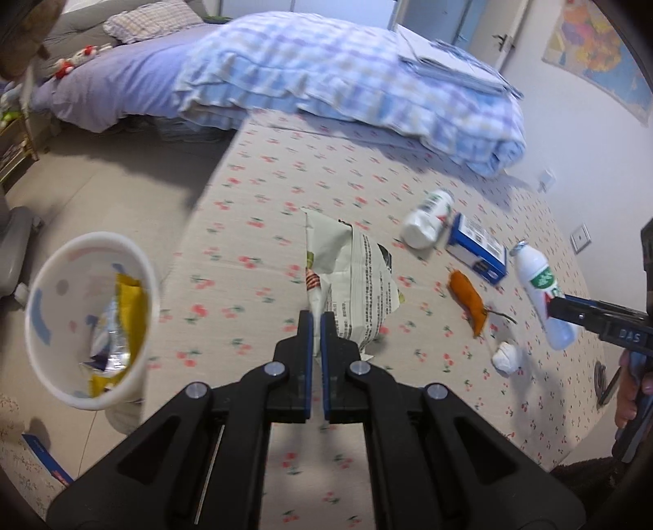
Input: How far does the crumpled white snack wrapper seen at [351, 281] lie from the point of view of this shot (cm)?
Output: about 15.0 centimetres
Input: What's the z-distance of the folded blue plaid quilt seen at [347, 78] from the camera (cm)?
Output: about 32.3 centimetres
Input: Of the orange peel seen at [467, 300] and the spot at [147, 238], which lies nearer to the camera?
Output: the orange peel seen at [467, 300]
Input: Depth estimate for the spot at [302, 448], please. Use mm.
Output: about 139 millimetres
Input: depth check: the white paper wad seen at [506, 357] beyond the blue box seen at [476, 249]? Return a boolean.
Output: false
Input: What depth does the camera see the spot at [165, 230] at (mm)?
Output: about 574 millimetres
